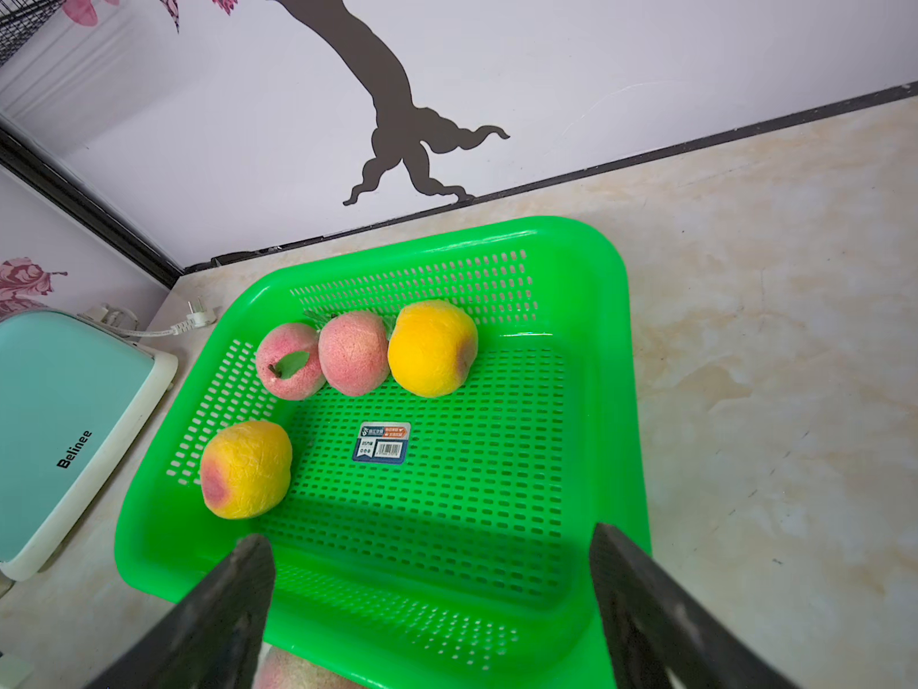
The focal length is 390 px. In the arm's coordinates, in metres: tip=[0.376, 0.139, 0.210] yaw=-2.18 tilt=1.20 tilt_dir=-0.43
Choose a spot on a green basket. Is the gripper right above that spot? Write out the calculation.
Green basket: pixel (433, 587)
Spot straight below the gripper: (567, 631)
Offset right in the picture ≈ -0.087 m
Offset up in the picture ≈ 0.026 m
Picture right, in the arm's axes = (cos(yaw), sin(yaw)) = (cos(-2.18), sin(-2.18)) = (-0.572, -0.820)
Picture up, in the arm's axes = (-sin(yaw), cos(yaw)) = (0.820, -0.572)
Move = offset right · picture right + offset up · picture up = -0.087 · (-0.572, -0.820) + 0.026 · (0.820, -0.572) = (0.071, 0.056) m
Goal = tip + move = (0.376, 0.139) + (0.071, 0.056) = (0.447, 0.195) m
Length of the move = √(0.071² + 0.056²) = 0.090 m
Lined up (within 0.02 m)? 0.090 ≥ 0.02, so no
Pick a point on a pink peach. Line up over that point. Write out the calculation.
Pink peach: pixel (353, 350)
Spot straight below the gripper: (567, 631)
Offset right in the picture ≈ -0.131 m
Offset up in the picture ≈ 0.184 m
Picture right, in the arm's axes = (cos(yaw), sin(yaw)) = (cos(-2.18), sin(-2.18)) = (-0.572, -0.820)
Picture up, in the arm's axes = (-sin(yaw), cos(yaw)) = (0.820, -0.572)
Move = offset right · picture right + offset up · picture up = -0.131 · (-0.572, -0.820) + 0.184 · (0.820, -0.572) = (0.226, 0.002) m
Goal = tip + move = (0.376, 0.139) + (0.226, 0.002) = (0.602, 0.141) m
Length of the move = √(0.226² + 0.002²) = 0.226 m
Lined up before the move (within 0.02 m)? 0.226 ≥ 0.02, so no
